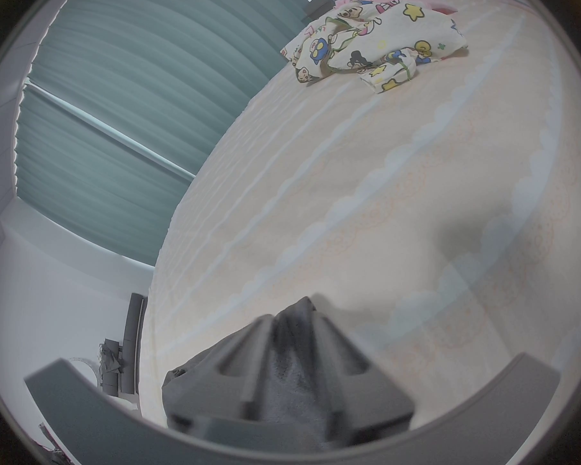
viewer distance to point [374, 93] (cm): 13
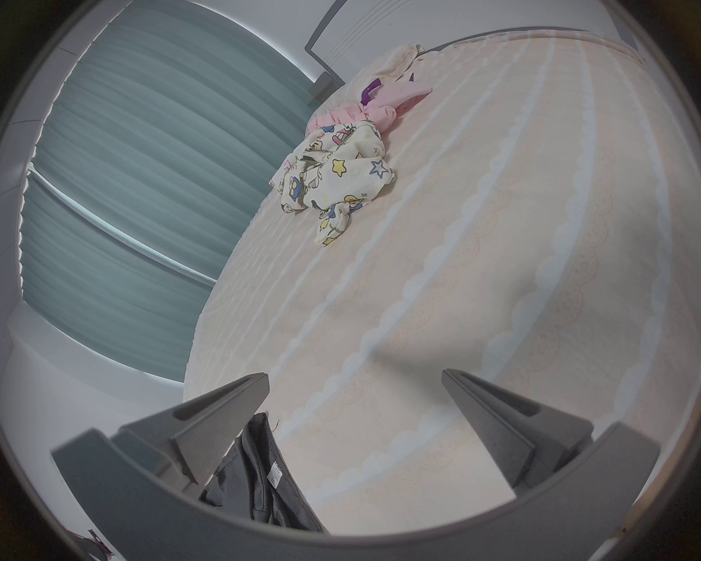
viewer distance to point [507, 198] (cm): 11
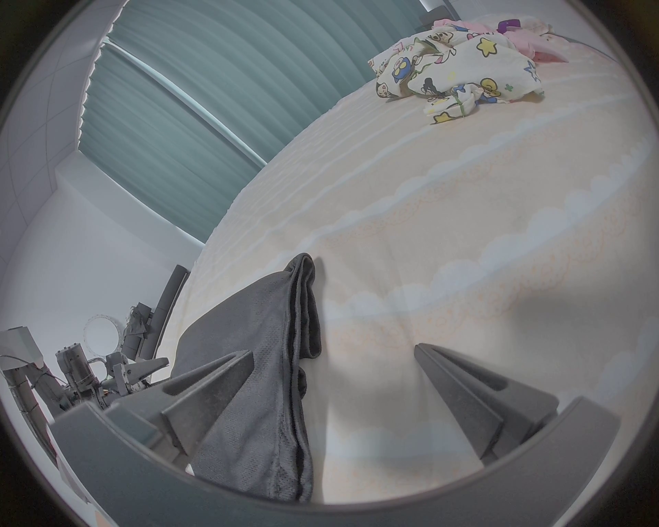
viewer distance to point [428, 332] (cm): 7
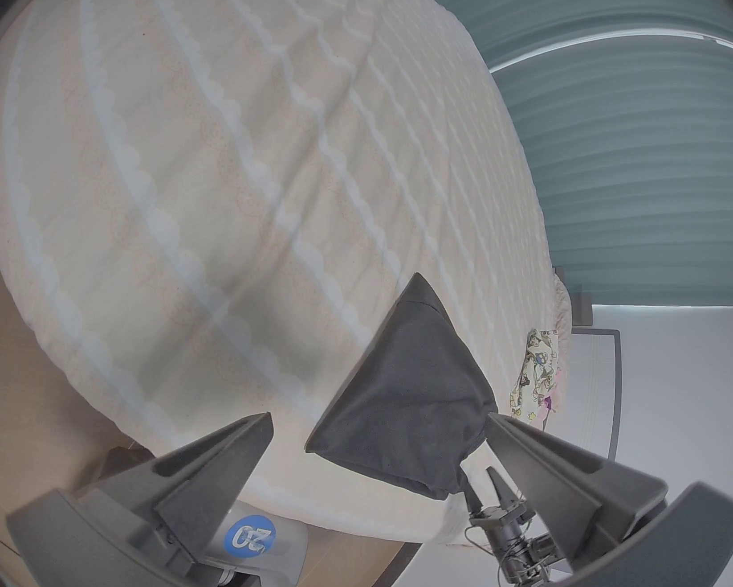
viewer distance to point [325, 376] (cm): 17
